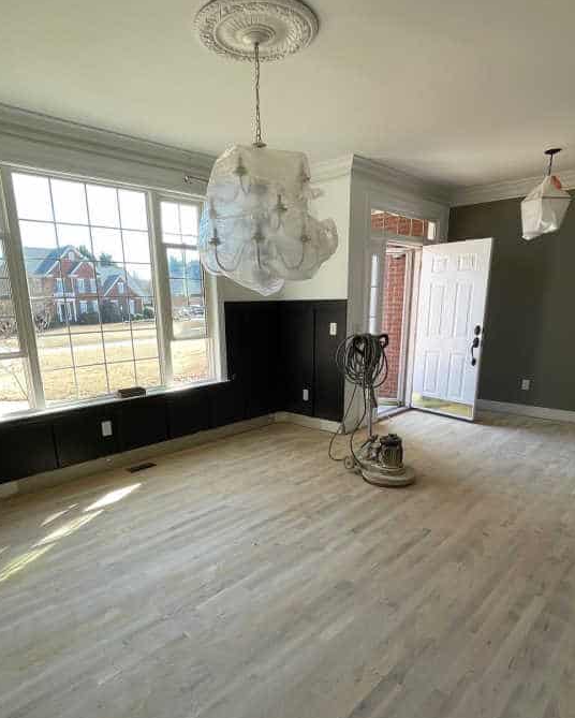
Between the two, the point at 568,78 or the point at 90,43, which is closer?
the point at 90,43

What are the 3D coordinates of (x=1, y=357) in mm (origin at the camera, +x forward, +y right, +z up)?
(3516, -2205, -17)

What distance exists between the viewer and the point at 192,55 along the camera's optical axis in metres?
2.82

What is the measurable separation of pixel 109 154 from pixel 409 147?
8.61 ft

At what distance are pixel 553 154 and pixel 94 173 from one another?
4195 millimetres

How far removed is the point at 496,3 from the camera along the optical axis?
247 centimetres

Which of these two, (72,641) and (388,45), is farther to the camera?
(388,45)

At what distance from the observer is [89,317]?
13.3 ft

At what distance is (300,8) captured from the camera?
2.42 meters

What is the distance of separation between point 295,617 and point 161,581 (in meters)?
0.80

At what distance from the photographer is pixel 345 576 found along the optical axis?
7.92 feet

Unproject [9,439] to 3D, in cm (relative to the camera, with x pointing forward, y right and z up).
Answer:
(342, -215, -64)

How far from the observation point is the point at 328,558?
2592 millimetres

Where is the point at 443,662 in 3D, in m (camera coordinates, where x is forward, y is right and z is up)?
(1.81, 0.66, -1.29)

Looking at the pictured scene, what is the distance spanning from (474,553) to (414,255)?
436cm

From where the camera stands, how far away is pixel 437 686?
66.3 inches

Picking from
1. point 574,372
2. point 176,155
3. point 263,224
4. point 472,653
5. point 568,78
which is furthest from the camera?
point 574,372

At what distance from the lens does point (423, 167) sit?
5.29 metres

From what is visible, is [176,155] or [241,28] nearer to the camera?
[241,28]

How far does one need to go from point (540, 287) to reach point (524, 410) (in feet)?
4.85

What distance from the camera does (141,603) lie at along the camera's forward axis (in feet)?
7.14

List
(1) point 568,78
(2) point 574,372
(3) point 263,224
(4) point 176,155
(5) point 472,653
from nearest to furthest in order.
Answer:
(5) point 472,653, (3) point 263,224, (1) point 568,78, (4) point 176,155, (2) point 574,372

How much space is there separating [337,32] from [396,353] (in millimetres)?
4280
